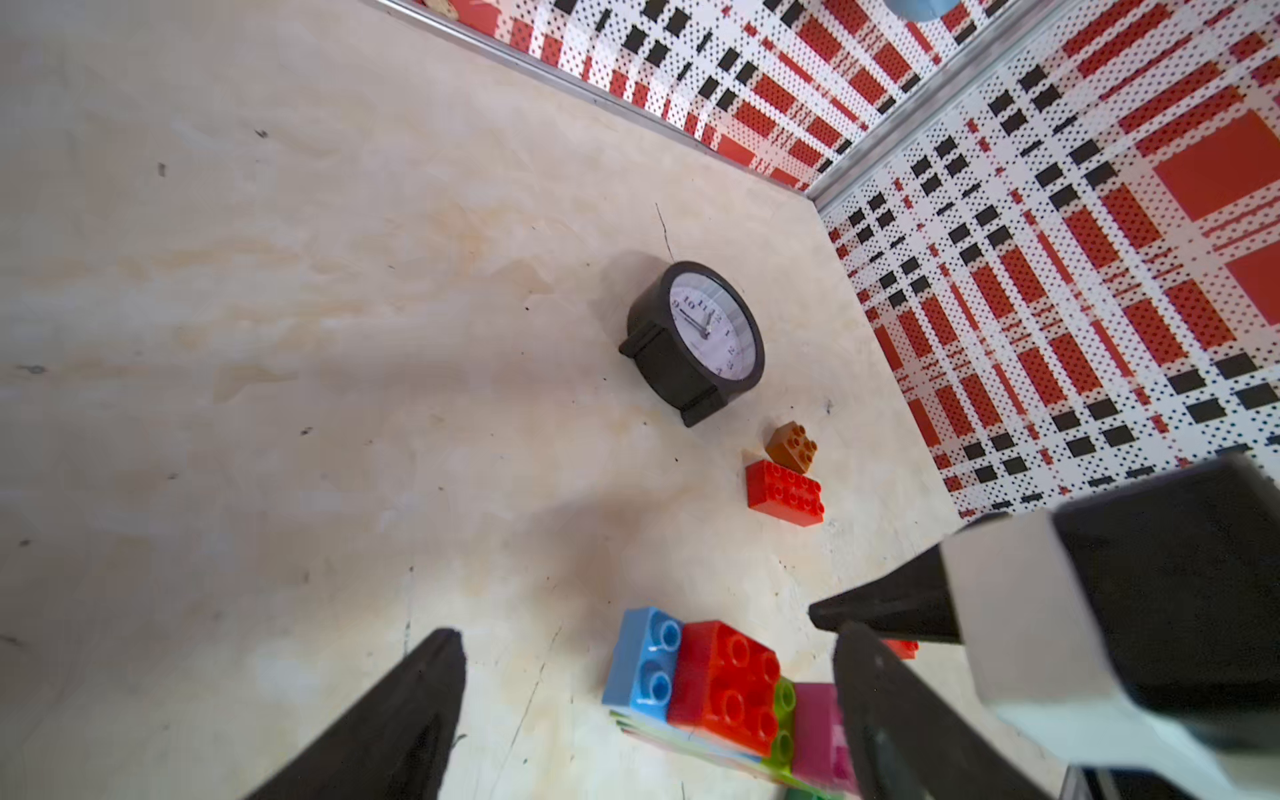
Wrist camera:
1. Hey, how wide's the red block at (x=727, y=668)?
3.8 cm
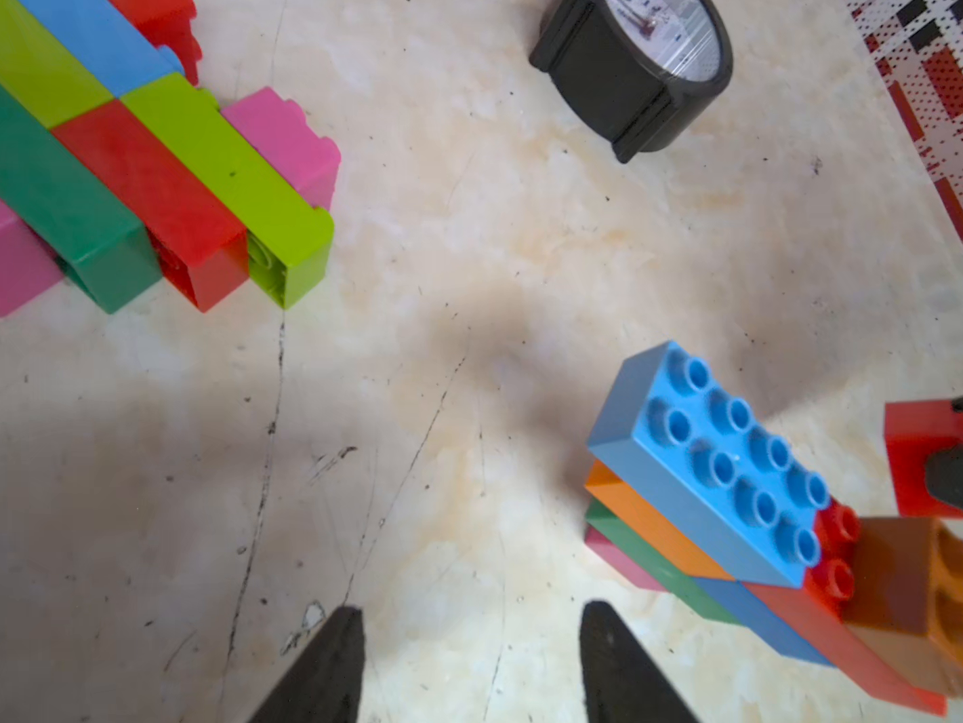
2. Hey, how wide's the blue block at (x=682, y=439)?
3.4 cm
